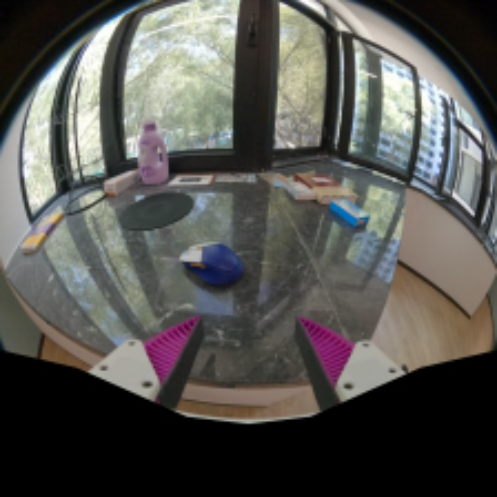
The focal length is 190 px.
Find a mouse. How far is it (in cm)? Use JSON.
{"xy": [214, 262], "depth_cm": 29.1}
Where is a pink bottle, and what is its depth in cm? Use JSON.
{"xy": [151, 171], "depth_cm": 61.9}
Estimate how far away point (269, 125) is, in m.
0.64
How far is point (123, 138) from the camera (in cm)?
64.3
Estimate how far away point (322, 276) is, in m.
0.32
